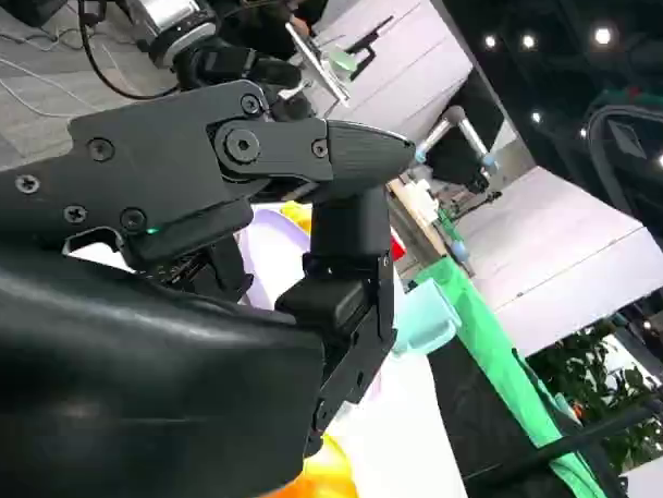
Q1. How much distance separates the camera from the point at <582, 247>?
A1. The camera is 244.4 cm from the point at <582, 247>.

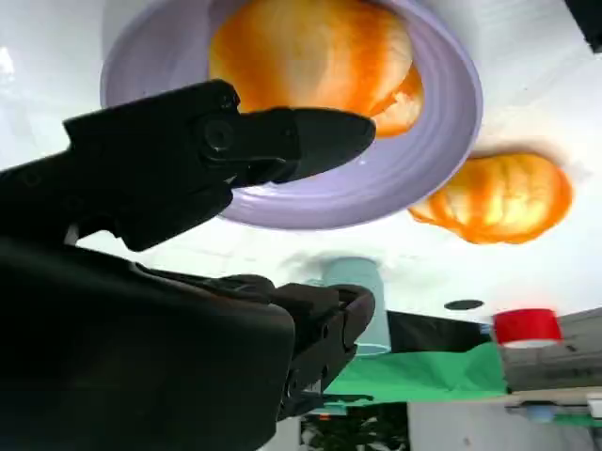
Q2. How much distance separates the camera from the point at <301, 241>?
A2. The camera is 37.3 cm from the point at <301, 241>.

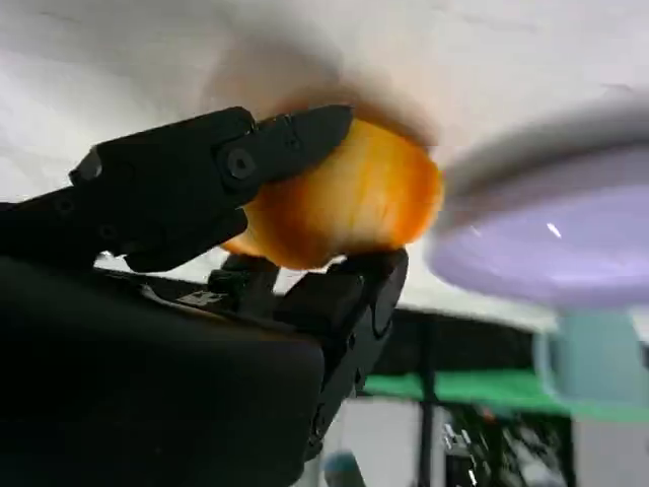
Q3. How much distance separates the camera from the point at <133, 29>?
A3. The camera is 12.4 cm from the point at <133, 29>.

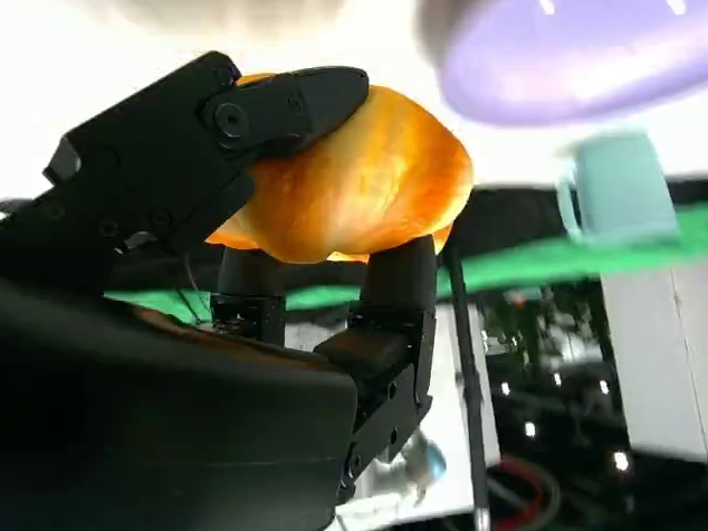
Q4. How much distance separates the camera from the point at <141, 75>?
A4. The camera is 22.5 cm from the point at <141, 75>.

